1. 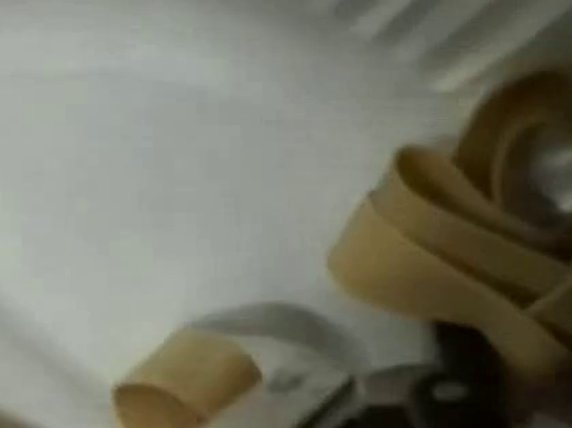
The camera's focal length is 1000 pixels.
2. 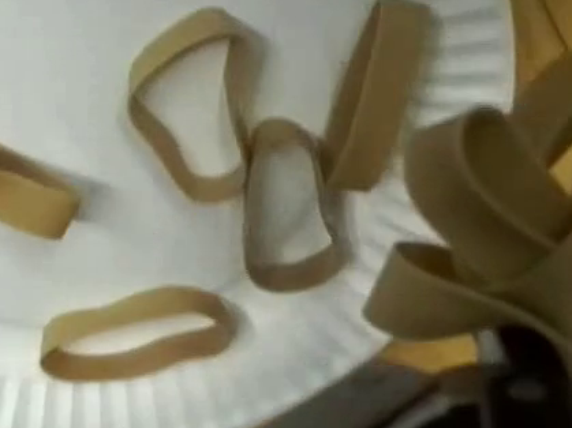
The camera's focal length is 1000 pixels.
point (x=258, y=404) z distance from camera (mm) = 309
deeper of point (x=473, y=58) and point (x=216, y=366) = point (x=216, y=366)
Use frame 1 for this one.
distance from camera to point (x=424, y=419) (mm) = 116
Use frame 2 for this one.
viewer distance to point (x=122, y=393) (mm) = 306
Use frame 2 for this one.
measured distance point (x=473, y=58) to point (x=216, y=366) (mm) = 122
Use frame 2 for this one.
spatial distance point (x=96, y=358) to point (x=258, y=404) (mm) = 51
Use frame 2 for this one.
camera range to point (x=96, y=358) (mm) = 301
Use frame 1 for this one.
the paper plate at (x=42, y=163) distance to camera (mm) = 159
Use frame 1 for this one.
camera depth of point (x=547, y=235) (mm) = 142
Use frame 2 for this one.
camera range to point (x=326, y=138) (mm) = 269
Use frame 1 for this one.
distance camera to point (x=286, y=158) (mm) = 157
